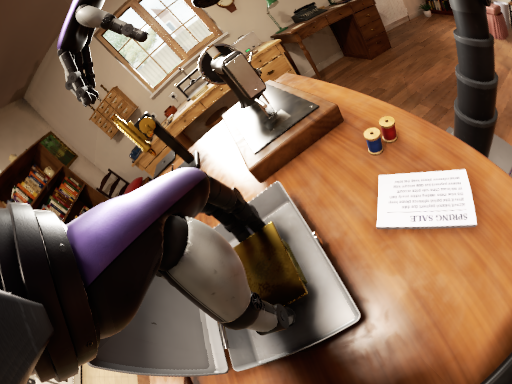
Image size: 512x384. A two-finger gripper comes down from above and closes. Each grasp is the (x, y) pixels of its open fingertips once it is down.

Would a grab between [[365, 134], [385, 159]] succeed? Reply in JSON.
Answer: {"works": true}

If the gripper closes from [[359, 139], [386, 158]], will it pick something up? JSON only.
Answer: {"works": true}

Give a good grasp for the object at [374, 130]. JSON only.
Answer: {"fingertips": [[363, 146], [387, 146]]}

